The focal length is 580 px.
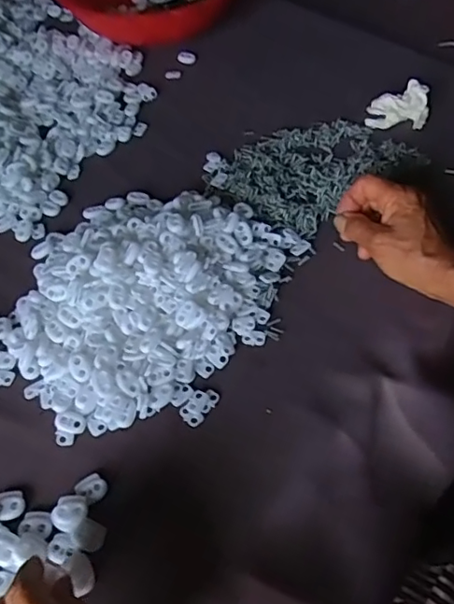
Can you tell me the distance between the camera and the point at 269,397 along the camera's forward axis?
43.7 centimetres

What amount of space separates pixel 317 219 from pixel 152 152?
19.8 cm

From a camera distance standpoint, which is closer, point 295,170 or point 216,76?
point 295,170

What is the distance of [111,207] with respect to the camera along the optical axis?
55.6 cm

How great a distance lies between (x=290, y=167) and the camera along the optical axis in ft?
1.894

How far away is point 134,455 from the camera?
1.361 feet

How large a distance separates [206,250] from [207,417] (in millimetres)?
149

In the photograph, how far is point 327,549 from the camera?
1.328ft

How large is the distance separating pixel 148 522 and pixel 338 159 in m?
0.386

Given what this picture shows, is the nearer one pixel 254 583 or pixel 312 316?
pixel 254 583

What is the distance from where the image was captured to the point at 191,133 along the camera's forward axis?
63.2cm

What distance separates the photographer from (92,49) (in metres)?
0.714

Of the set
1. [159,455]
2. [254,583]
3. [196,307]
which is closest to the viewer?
[254,583]

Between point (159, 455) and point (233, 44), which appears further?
point (233, 44)

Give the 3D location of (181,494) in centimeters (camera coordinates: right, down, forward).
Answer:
(-3.1, 13.2, 39.8)

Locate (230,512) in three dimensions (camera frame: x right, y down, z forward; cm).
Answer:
(0.2, 14.2, 39.2)

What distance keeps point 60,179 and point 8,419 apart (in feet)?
0.855

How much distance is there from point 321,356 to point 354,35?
0.487m

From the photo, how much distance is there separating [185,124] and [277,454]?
394 millimetres

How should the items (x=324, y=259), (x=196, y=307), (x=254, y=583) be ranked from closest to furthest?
1. (x=254, y=583)
2. (x=196, y=307)
3. (x=324, y=259)

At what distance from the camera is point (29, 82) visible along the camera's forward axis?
69.2 centimetres

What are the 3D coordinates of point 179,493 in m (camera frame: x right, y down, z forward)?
(-0.032, 0.131, 0.398)

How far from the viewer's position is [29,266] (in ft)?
1.721
